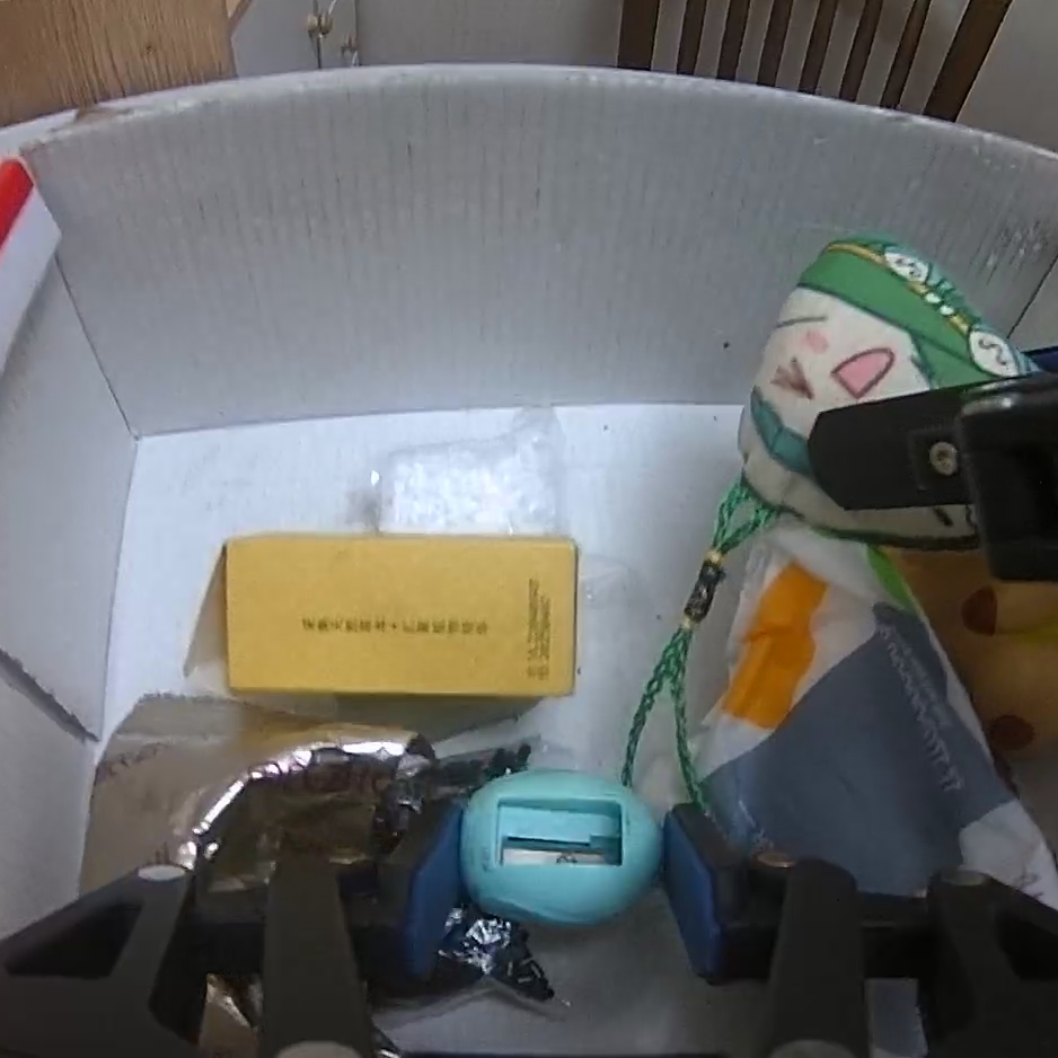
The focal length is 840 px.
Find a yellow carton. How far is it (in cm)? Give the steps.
Position in the image: (402, 618)
Opposite edges: (219, 615), (576, 618)
Apparent size = √((576 − 219)² + (618 − 615)²) = 357 px
Actual size ≈ 7.0 cm
Depth = focal length × actual size / apparent size = 840 × 7.0 / 357 = 16.5 cm
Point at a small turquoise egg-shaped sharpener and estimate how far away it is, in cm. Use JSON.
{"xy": [560, 851], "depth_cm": 14.9}
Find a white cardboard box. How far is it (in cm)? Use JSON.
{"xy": [385, 229], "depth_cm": 18.5}
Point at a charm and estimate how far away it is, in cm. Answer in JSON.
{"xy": [847, 364], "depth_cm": 14.6}
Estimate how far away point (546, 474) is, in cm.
22.8
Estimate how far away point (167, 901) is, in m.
0.086
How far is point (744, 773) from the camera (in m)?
0.153
